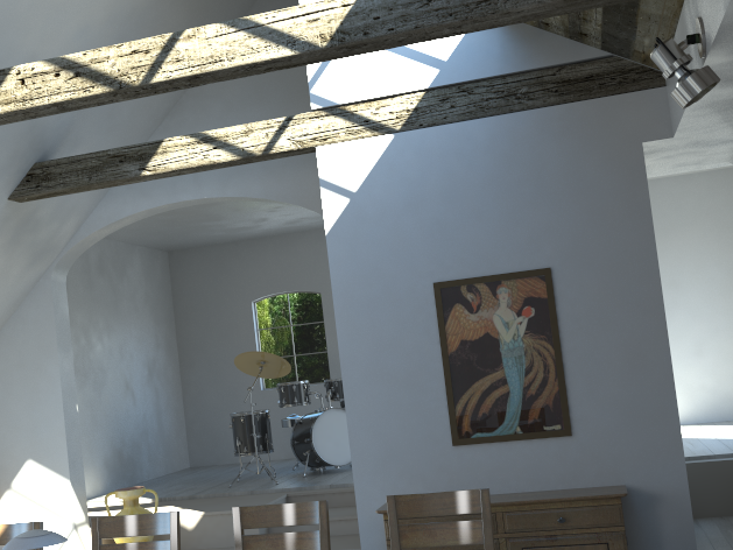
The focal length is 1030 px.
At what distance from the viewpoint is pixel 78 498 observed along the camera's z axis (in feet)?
28.2

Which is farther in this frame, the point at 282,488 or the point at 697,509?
the point at 282,488

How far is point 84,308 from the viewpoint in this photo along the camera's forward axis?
1135 cm

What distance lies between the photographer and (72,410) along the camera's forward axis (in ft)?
28.6

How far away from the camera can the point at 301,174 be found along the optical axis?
325 inches

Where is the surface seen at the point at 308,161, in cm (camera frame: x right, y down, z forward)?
(-47, -90, 824)

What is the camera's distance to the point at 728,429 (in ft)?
37.2

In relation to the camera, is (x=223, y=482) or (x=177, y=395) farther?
(x=177, y=395)

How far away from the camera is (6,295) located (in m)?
8.38

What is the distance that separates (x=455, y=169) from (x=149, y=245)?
7230 millimetres

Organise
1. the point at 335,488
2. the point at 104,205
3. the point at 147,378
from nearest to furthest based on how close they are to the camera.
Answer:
the point at 104,205, the point at 335,488, the point at 147,378

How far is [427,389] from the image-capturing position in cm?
666

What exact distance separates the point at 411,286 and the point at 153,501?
15.8ft

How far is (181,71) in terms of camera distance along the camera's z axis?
16.5 ft

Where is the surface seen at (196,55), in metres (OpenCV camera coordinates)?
(-0.83, -1.07, 5.02)

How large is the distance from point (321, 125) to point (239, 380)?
726 centimetres

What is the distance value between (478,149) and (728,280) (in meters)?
6.83

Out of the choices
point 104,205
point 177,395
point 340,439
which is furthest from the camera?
point 177,395

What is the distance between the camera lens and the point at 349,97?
22.6 feet

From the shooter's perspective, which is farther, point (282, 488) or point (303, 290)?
point (303, 290)

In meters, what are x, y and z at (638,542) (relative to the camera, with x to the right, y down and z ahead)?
(1.63, 1.62, 6.34)

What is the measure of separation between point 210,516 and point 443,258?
3.70 meters

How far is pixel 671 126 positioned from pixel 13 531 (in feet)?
14.6
